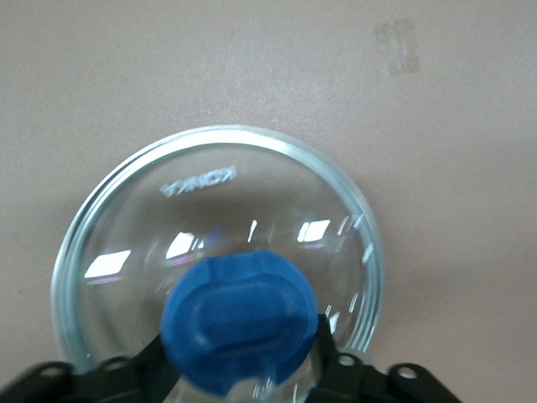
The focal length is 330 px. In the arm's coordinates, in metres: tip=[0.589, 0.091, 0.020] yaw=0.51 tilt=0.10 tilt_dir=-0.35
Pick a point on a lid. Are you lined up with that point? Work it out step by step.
Lid: pixel (216, 191)
Where the gripper would land: (250, 328)
Offset right in the image ≈ -0.017 m
Offset up in the image ≈ 0.067 m
Image right, in the arm's axes = (cos(yaw), sin(yaw)) = (cos(0.51), sin(0.51)) = (0.873, 0.488)
Image up, in the arm's axes = (-sin(yaw), cos(yaw)) = (-0.488, 0.873)
Move = offset right · image right + offset up · image up = -0.017 · (0.873, 0.488) + 0.067 · (-0.488, 0.873) = (-0.048, 0.050) m
New position = tip + move = (0.589, 0.091) + (-0.048, 0.050) = (0.541, 0.141) m
Length of the move = √((-0.048)² + 0.050²) = 0.069 m
Lined up (within 0.02 m)? 0.069 ≥ 0.02, so no
